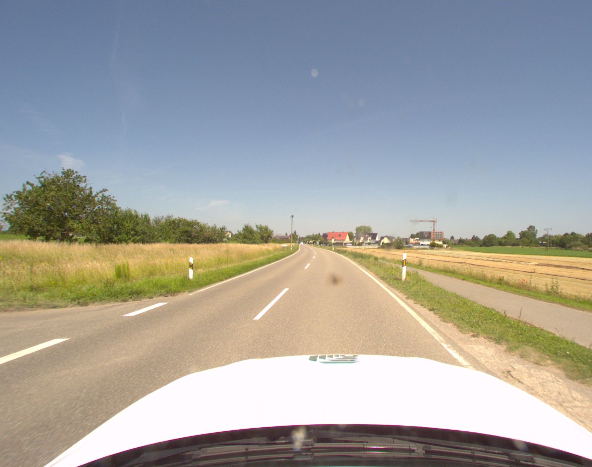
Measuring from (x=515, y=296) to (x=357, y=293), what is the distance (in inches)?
219

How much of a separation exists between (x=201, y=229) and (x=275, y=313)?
4958cm

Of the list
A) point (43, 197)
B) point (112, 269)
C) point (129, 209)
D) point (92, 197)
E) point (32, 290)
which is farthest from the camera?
point (129, 209)

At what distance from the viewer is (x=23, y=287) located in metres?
9.66

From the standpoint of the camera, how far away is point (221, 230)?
57.7 metres

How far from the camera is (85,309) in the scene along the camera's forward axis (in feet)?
27.4

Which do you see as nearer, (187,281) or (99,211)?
(187,281)

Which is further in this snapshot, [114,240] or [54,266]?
[114,240]

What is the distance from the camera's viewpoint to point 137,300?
369 inches

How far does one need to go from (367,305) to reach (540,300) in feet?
20.2

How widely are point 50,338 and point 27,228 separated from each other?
33.1 metres

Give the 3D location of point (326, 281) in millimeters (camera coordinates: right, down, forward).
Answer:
(1265, 1870, 11777)

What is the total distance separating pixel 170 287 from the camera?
10.6 m

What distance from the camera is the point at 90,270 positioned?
40.8ft

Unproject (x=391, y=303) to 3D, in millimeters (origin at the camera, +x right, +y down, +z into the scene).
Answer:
(2347, 1699, 7146)

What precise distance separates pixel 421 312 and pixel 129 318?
626 centimetres

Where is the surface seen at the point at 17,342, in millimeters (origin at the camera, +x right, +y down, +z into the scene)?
(-4538, 1786, 5533)

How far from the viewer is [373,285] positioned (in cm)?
1015

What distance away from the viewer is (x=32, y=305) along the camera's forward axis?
27.8 feet

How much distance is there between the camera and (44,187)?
3022 cm

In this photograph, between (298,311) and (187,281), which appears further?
(187,281)

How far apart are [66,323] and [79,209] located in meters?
30.6

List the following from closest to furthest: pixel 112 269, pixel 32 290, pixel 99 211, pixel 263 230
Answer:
1. pixel 32 290
2. pixel 112 269
3. pixel 99 211
4. pixel 263 230
